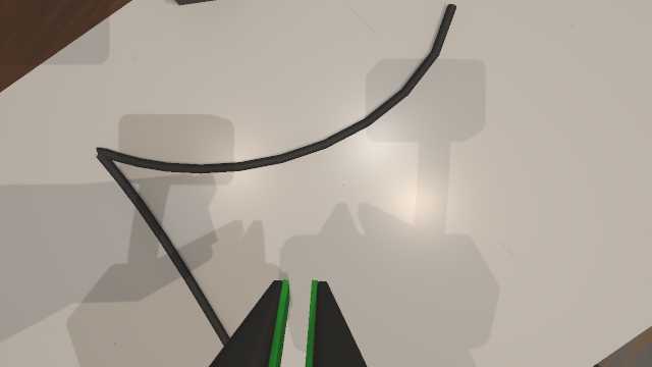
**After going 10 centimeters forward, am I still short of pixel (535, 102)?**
Yes

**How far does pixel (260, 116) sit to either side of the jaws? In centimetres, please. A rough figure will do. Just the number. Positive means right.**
-4

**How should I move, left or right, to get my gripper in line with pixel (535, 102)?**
right

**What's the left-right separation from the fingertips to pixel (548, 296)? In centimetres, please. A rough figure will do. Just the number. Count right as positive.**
+17

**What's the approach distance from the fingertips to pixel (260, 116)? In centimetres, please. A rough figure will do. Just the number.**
14

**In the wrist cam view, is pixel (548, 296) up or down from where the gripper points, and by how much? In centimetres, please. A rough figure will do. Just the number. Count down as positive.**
+11

